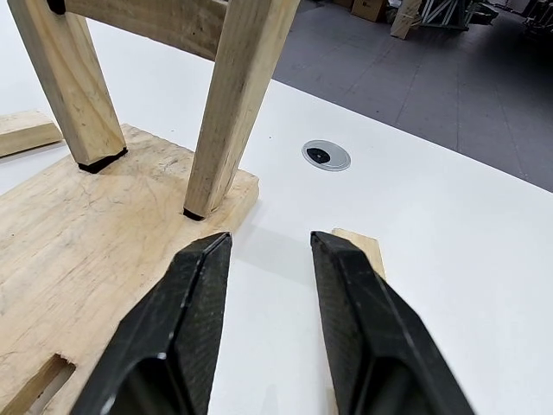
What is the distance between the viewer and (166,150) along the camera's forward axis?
239 mm

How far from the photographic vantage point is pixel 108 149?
0.708ft

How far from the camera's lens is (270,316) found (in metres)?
0.170

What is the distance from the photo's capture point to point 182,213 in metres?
0.193

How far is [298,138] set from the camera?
0.321 meters

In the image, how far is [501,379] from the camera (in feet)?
0.564

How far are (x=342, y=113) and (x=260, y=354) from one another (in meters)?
0.341

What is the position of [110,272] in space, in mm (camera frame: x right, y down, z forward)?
(-95, 28, 154)

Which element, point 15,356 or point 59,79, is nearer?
point 15,356

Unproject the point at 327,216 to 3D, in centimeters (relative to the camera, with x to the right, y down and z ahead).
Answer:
(5.0, -0.7, 24.4)

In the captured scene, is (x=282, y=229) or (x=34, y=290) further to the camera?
(x=282, y=229)

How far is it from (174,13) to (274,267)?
16.5 cm

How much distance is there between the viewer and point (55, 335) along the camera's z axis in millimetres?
128

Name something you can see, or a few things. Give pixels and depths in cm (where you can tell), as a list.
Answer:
- round cable port (327, 154)
- standing leg (238, 96): 13.8 cm

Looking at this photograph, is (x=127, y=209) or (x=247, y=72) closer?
(x=247, y=72)

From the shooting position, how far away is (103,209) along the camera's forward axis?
0.185 metres

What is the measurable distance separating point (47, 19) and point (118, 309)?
17.6 cm

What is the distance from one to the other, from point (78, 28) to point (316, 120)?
264mm
